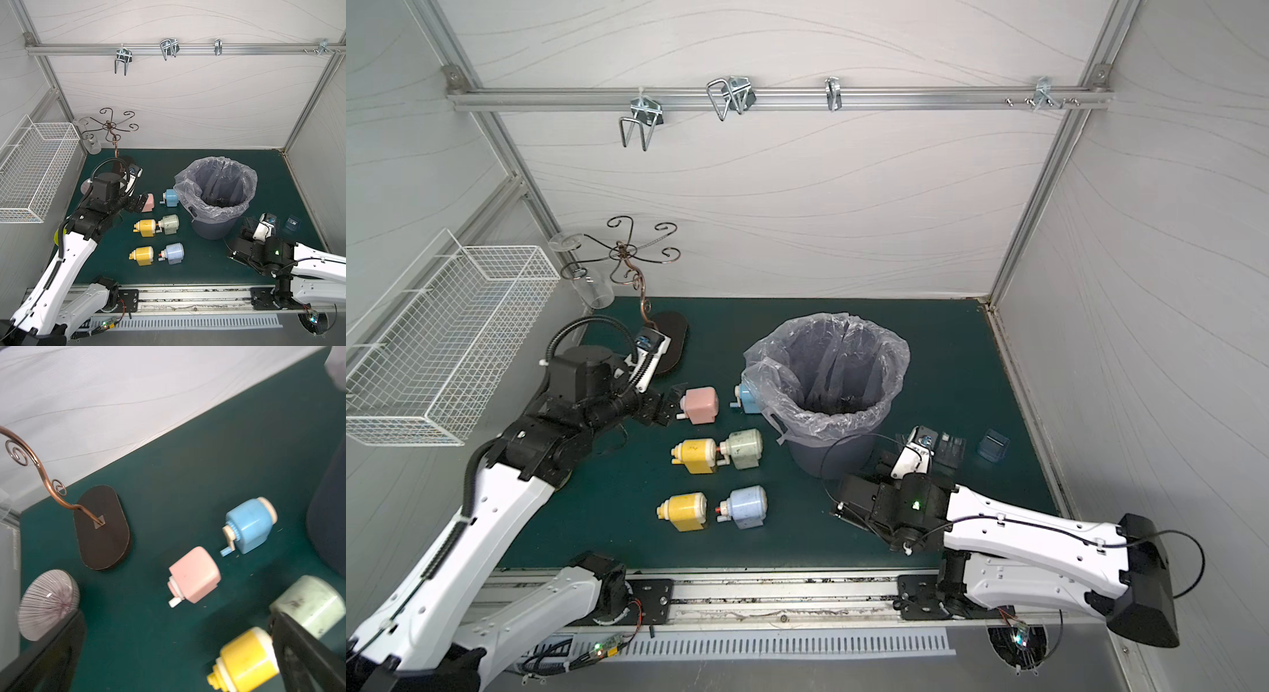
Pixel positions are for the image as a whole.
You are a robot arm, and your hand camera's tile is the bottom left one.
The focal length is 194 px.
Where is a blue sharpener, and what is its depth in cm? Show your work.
Location: (250, 526)
Edge pixels: (226, 539), (275, 510)
Apparent size = sqrt((275 - 226)^2 + (539 - 510)^2) = 57 px
Real size: about 8.7 cm
Depth = focal length * real size / apparent size = 194 * 8.7 / 57 = 29.6 cm
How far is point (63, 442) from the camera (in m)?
0.469
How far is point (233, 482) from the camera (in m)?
0.434
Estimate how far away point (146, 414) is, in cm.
50.6
